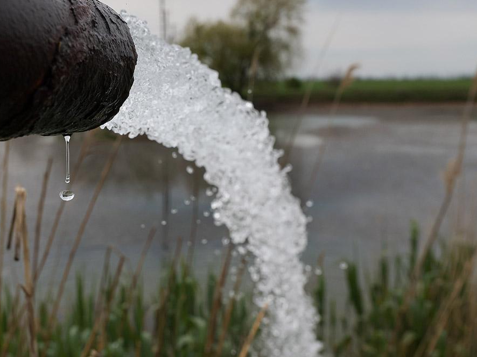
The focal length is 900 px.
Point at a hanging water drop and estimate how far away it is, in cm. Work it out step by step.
Pixel: (67, 180)
Edges: (67, 201), (68, 134)
Size in the image = √((68 - 67)² + (201 - 134)²) = 67 px
Physical size ≈ 6.5 cm
Distance from the camera = focal length × physical size / size in the image = 900 × 6.5 / 67 = 87.3 cm
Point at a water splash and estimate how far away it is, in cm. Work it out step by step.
Pixel: (235, 175)
Edges: (123, 13), (318, 350)
Size in the image = √((318 - 123)² + (350 - 13)²) = 389 px
Physical size ≈ 51.7 cm
Distance from the camera = focal length × physical size / size in the image = 900 × 51.7 / 389 = 119.6 cm
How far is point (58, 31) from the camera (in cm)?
63.2
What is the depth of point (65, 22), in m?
0.638
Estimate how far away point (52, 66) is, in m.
0.629
